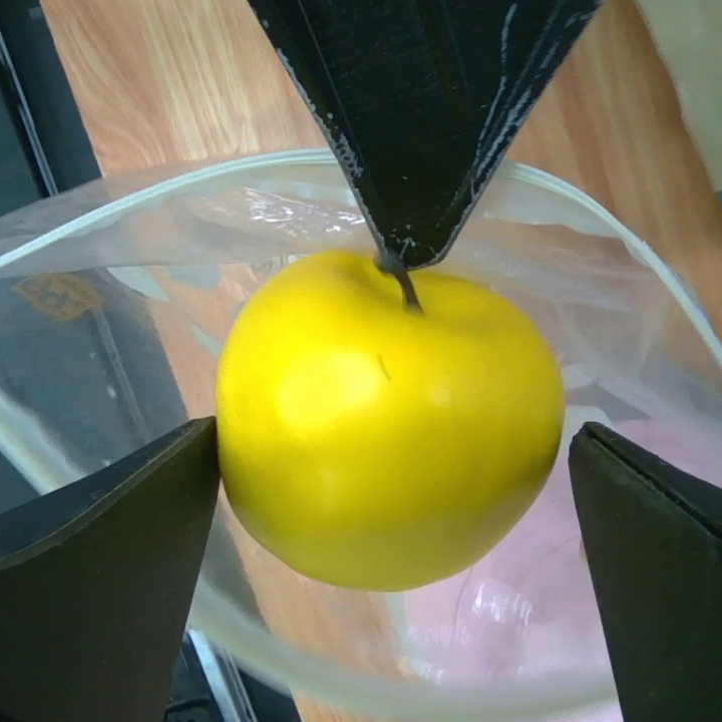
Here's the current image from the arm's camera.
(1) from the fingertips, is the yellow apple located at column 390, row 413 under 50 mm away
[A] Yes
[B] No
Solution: [A]
